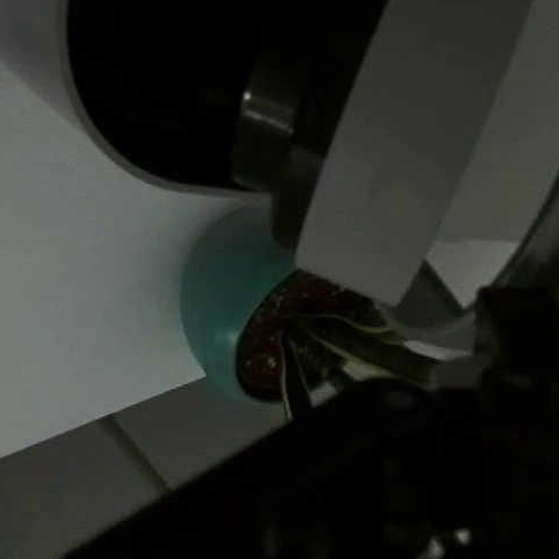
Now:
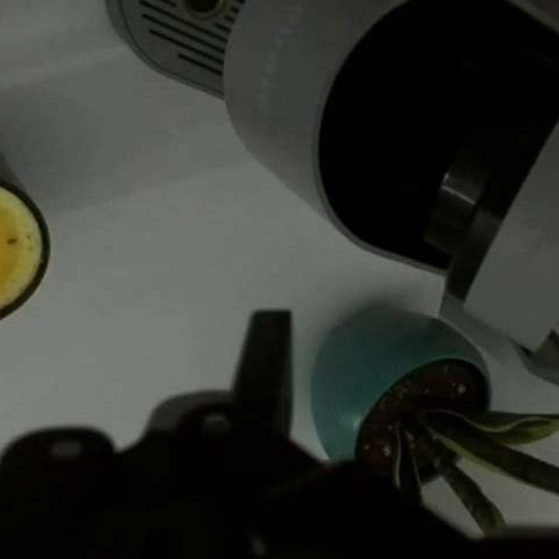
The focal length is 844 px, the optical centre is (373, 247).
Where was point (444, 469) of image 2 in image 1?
[331, 376]
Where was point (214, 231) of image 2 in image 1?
[32, 154]
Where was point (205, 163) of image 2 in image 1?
[3, 77]
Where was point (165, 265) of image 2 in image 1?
out of view
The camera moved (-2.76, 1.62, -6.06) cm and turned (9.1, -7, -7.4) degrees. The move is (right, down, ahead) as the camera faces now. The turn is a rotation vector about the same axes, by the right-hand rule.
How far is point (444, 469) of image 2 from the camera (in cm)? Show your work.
Match in image 1: (331, 376)
Lens distortion: small
With the camera's turn undone = (331, 376) rotated by (-9.1, 7, 7.4) degrees = (409, 518)
Disparity in y = 518 - 469 = 49 px
Pixels from centre = 518 - 247 = 271 px
Depth = (focal length × move down - pixels from centre × move ahead) / disparity = (844 × 1.62 - 271 × (-6.06)) / 49 = (1367.28 - (-1642.26)) / 49 = 3009.54 / 49 = 61.4 cm
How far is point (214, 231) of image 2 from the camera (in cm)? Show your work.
Match in image 1: (32, 154)
Lens distortion: small
With the camera's turn undone = (32, 154) rotated by (-9.1, 7, 7.4) degrees = (155, 255)
Disparity in x = 155 - 214 = -59 px
Pixels from centre = 155 - 373 = -218 px
Depth = (focal length × move right - pixels from centre × move ahead) / disparity = (844 × (-2.76) - (-218) × (-6.06)) / (-59) = (-2329.44 - 1321.08) / (-59) = -3650.52 / (-59) = 61.9 cm
